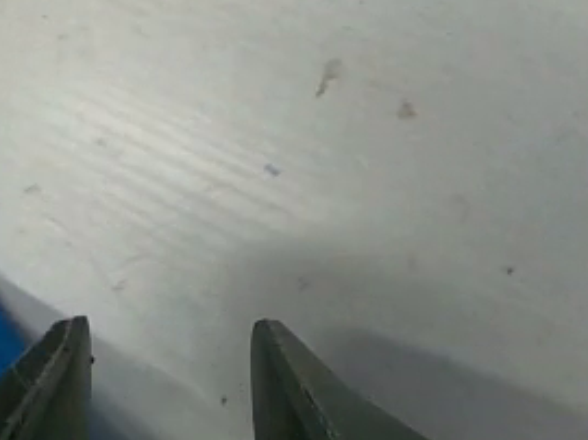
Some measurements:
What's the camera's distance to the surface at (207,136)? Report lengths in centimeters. 16.7 cm
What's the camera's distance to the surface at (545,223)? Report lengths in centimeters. 14.7 cm
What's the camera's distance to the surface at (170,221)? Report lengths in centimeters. 17.3 cm
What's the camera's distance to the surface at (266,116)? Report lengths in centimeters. 16.2 cm
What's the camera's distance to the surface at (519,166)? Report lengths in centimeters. 14.7 cm
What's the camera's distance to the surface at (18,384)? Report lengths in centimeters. 10.5 cm
